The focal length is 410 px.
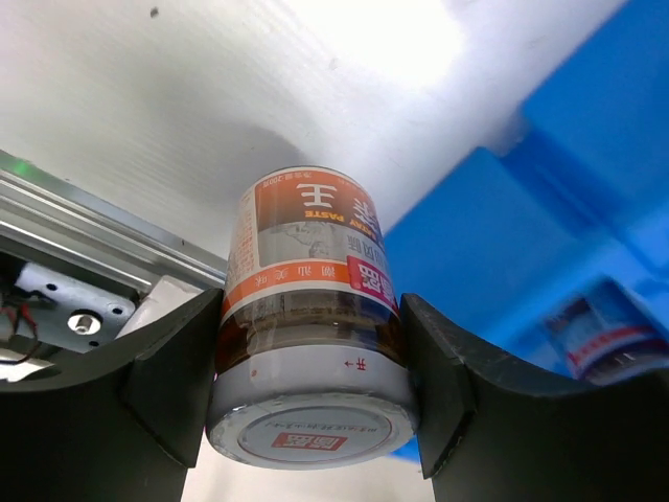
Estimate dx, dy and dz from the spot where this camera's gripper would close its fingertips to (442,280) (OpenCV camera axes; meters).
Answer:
(0.061, -0.004, 0.049)

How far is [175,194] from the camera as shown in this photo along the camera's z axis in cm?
22.6

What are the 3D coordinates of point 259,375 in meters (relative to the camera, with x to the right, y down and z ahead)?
(-0.016, 0.029, 0.098)

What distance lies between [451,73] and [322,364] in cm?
16.8

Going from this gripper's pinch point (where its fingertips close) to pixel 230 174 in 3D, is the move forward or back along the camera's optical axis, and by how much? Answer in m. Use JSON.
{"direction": "forward", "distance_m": 0.073}

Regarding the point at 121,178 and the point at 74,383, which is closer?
the point at 74,383

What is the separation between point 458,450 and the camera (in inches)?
3.27

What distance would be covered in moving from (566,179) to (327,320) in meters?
0.147

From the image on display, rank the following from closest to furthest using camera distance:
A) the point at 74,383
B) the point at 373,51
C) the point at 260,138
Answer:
1. the point at 74,383
2. the point at 373,51
3. the point at 260,138

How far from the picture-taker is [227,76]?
19.0cm

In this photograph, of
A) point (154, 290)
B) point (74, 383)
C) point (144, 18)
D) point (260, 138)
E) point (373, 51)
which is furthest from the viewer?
point (154, 290)

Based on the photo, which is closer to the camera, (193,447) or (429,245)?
(193,447)

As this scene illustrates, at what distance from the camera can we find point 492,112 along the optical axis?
21.7cm

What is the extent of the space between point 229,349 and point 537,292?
0.367 feet

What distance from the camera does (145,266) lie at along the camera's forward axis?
0.259m

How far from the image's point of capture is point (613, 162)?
0.156 metres

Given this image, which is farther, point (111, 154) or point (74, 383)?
point (111, 154)

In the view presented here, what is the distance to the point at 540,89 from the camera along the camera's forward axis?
20.8 centimetres

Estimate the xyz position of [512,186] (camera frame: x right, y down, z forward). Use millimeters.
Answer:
(88, -32, 193)

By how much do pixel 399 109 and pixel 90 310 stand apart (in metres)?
0.234

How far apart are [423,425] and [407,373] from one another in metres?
0.014

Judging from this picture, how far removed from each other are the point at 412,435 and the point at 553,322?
22.6 centimetres

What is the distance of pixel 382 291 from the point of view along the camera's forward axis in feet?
0.414

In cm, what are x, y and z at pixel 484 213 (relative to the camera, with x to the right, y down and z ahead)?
(7.7, -2.0, 19.9)

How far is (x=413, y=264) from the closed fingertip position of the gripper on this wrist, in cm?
9.2

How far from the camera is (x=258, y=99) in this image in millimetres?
199

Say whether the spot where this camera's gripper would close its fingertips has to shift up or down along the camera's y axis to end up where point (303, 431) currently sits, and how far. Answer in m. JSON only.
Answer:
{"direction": "down", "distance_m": 0.030}
